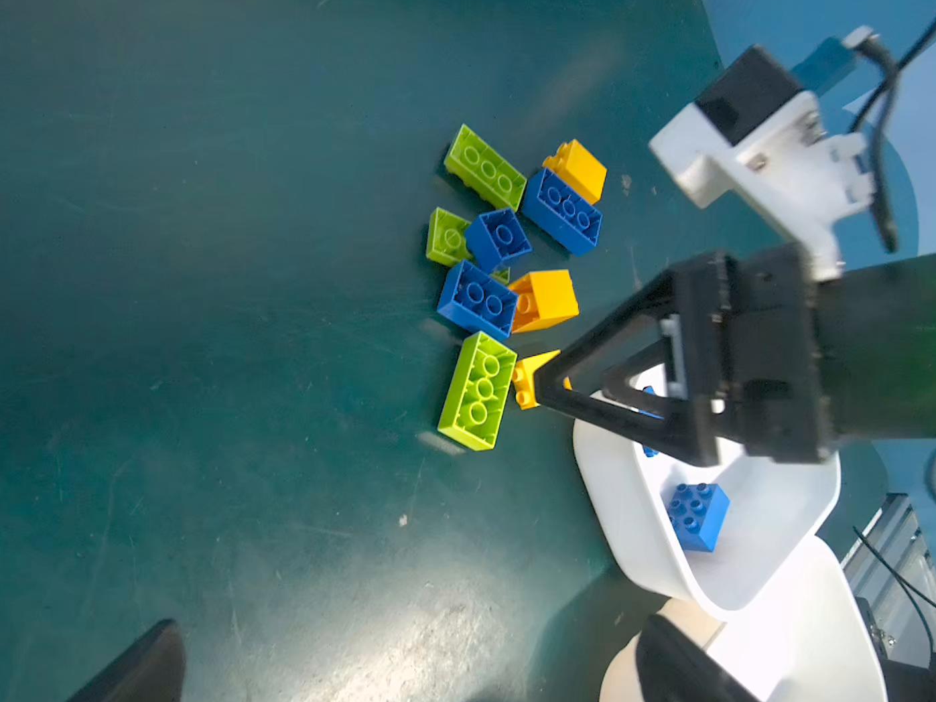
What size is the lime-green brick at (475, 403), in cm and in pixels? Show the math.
True span ≈ 6.8 cm
Edges: (463, 445), (495, 340)
Apparent span = √((495 − 463)² + (445 − 340)²) = 110 px
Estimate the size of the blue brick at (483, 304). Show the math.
True span ≈ 5.3 cm
Edges: (445, 282), (512, 321)
Apparent span = √((512 − 445)² + (321 − 282)²) = 78 px
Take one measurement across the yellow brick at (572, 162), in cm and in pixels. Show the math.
True span ≈ 4.5 cm
Edges: (557, 150), (602, 187)
Apparent span = √((602 − 557)² + (187 − 150)²) = 58 px
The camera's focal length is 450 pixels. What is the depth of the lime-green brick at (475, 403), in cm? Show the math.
Distance from the camera = focal length × true span ÷ apparent span = 450 × 6.8 ÷ 110 = 27.8 cm
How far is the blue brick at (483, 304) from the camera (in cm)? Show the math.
Distance from the camera = focal length × true span ÷ apparent span = 450 × 5.3 ÷ 78 = 30.6 cm
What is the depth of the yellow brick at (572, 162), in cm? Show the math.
Distance from the camera = focal length × true span ÷ apparent span = 450 × 4.5 ÷ 58 = 34.9 cm
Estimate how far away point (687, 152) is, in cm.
17.7
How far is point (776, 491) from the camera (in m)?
0.39
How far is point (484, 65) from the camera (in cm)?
36.5
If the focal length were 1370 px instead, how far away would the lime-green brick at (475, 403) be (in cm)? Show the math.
Distance from the camera = focal length × true span ÷ apparent span = 1370 × 6.8 ÷ 110 = 84.7 cm
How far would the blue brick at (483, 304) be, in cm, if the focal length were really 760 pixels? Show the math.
Distance from the camera = focal length × true span ÷ apparent span = 760 × 5.3 ÷ 78 = 51.6 cm
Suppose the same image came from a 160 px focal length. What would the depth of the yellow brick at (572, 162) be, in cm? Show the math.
Distance from the camera = focal length × true span ÷ apparent span = 160 × 4.5 ÷ 58 = 12.4 cm
